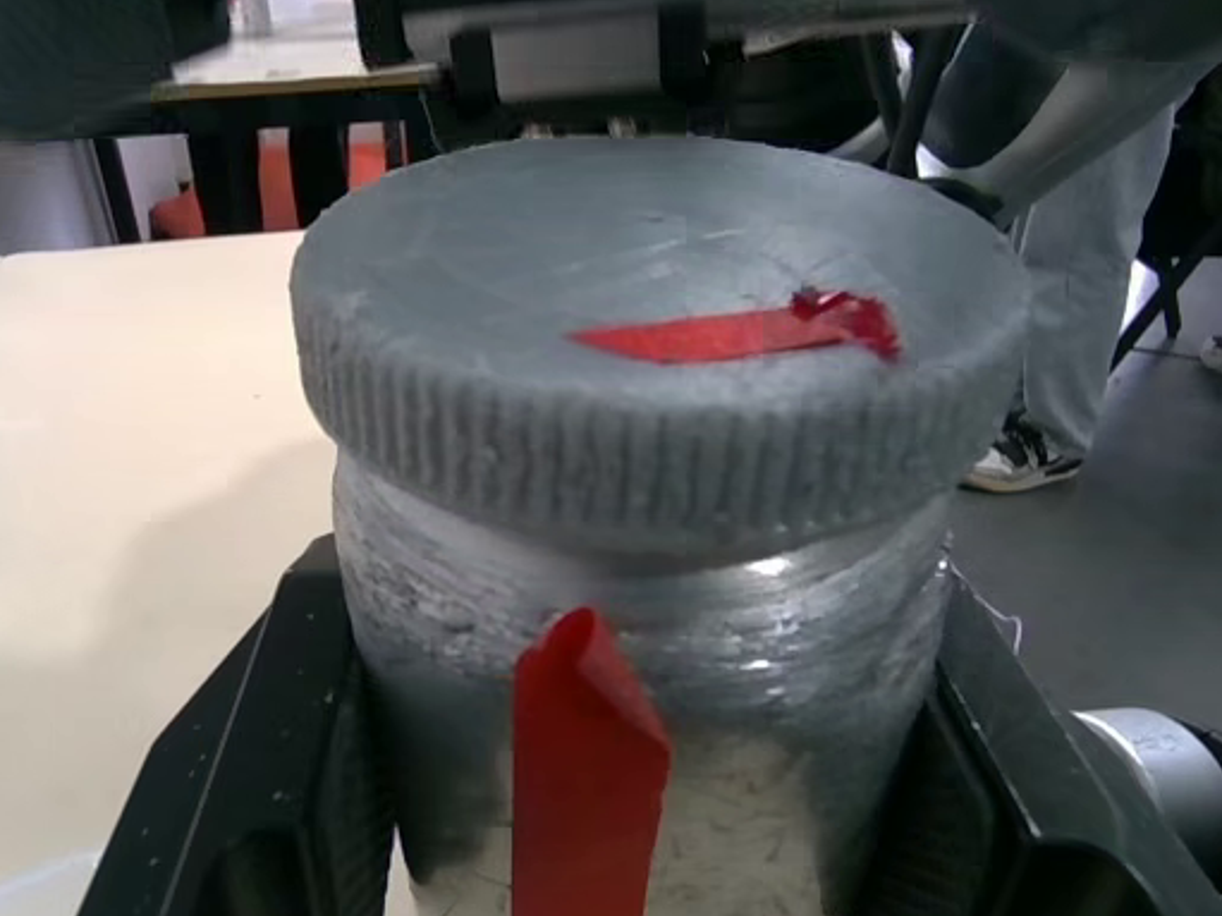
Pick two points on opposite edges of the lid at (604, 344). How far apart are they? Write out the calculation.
Real size ~ 4.5 cm
Edges: (300, 344), (1019, 344)
Apparent size = 1019 - 300 = 719 px
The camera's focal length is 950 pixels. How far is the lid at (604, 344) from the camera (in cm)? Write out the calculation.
Distance from the camera = focal length * real size / apparent size = 950 * 4.5 / 719 = 5.9 cm
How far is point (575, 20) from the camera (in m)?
0.100
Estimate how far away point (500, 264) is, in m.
0.062
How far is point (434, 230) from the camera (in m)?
0.066
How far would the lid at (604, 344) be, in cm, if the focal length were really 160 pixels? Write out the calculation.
Distance from the camera = focal length * real size / apparent size = 160 * 4.5 / 719 = 1.0 cm
